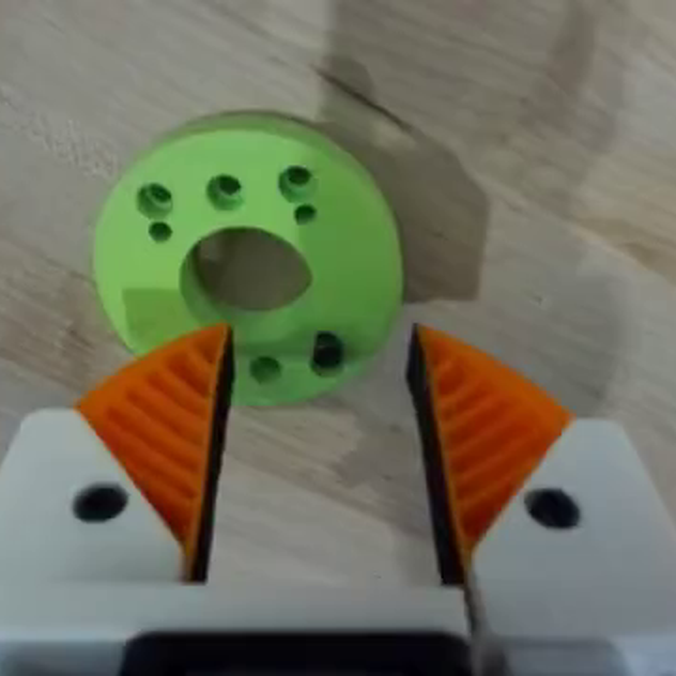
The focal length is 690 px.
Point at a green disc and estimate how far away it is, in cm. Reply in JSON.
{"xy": [245, 169], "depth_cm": 18.1}
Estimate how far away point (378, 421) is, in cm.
24.7
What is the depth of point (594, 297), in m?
0.218
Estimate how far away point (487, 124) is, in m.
0.191
